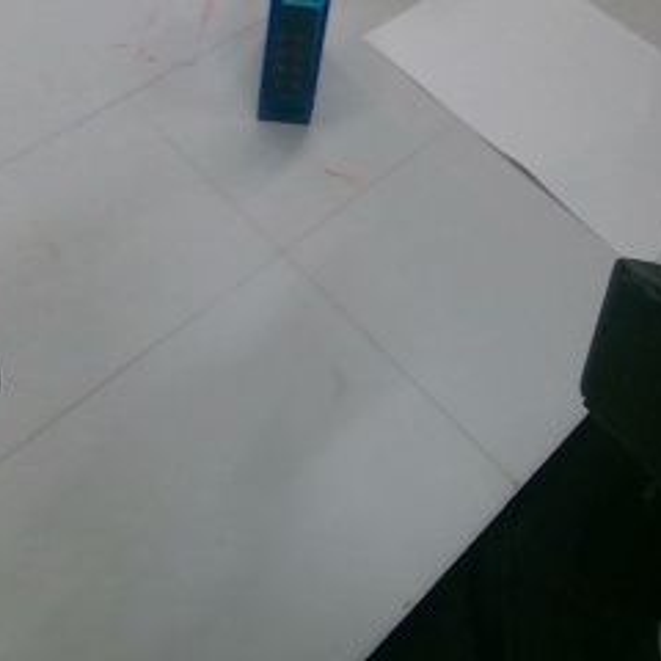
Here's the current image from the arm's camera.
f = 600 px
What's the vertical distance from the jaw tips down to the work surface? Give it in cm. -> The drop is 8.1 centimeters.
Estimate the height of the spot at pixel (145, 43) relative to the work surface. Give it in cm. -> It's 0.0 centimeters up.
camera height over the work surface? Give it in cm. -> It's 17.6 centimeters up.
